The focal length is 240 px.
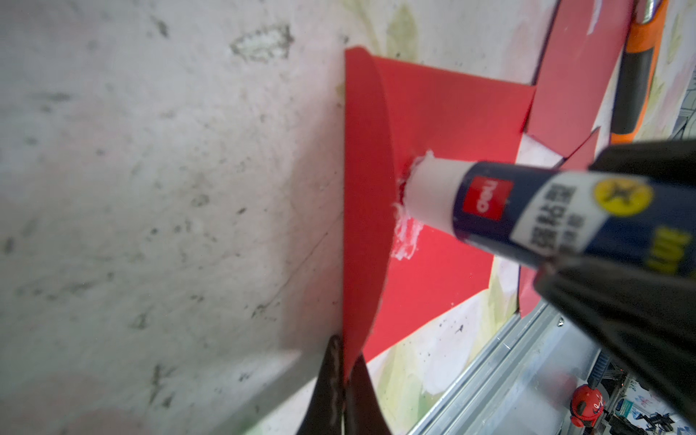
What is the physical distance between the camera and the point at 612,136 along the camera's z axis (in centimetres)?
20.9

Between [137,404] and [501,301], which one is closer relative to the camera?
[137,404]

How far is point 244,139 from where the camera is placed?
6.0 cm

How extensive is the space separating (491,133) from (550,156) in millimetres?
80

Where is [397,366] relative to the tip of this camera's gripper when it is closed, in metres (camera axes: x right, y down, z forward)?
(0.028, 0.025, 0.031)

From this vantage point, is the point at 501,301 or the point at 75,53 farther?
the point at 501,301

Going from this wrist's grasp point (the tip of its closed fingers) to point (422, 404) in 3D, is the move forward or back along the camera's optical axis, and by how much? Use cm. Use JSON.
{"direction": "forward", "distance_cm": 5.9}

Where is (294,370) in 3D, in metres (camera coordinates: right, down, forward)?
(-0.018, 0.054, 0.089)

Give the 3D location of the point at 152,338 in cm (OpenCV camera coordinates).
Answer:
(-4.8, 3.0, 6.1)

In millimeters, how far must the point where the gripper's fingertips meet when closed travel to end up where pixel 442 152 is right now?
83

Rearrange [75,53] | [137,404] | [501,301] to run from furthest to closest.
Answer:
[501,301]
[137,404]
[75,53]

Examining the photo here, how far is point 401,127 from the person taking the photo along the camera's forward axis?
0.084 metres

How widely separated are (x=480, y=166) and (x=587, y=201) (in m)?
0.025

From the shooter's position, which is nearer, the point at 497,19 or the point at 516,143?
the point at 497,19

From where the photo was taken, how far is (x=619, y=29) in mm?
160

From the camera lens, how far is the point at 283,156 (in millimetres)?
66

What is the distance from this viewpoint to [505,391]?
0.747ft

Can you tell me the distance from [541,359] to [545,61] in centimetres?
28.8

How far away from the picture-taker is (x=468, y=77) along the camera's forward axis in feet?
0.311

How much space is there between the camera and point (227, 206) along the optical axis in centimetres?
6.2

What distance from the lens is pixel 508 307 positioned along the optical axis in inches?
7.46

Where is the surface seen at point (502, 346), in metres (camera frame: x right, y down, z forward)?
(0.131, 0.104, 0.200)

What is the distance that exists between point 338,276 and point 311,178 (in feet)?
0.116

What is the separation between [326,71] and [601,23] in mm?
189

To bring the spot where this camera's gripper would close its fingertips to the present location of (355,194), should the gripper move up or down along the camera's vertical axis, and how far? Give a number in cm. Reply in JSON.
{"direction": "up", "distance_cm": 5.5}

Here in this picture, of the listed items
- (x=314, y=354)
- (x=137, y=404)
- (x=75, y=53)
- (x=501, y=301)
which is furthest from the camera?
(x=501, y=301)
